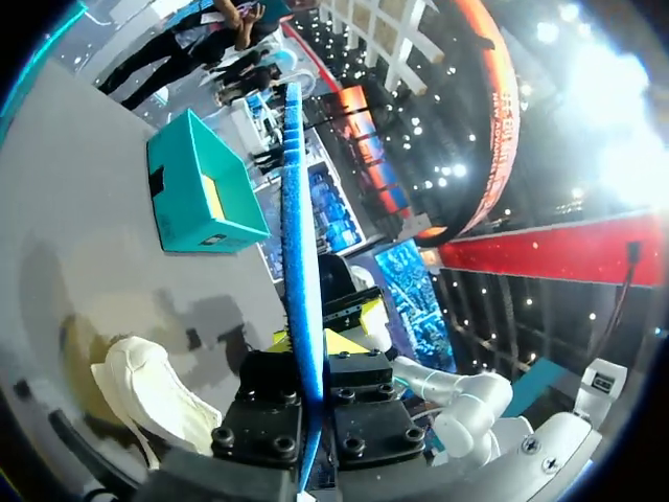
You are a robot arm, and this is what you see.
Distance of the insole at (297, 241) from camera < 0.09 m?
Yes
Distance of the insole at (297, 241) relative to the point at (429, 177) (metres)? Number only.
6.42
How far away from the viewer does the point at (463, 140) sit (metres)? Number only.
3.88
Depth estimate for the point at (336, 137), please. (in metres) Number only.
6.15
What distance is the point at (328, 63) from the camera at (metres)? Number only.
5.65
